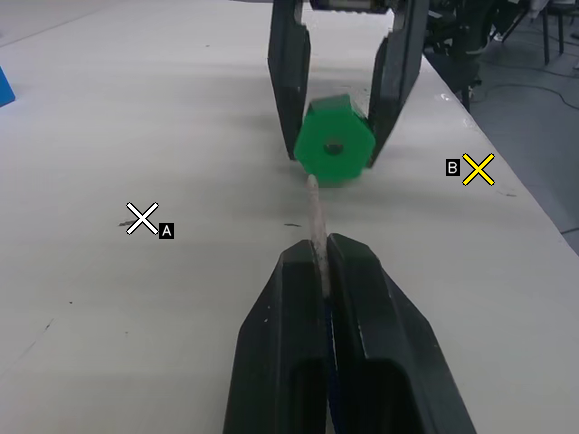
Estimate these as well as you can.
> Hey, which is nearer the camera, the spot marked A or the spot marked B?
The spot marked A.
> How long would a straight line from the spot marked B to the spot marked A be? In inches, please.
About 6.0 inches.
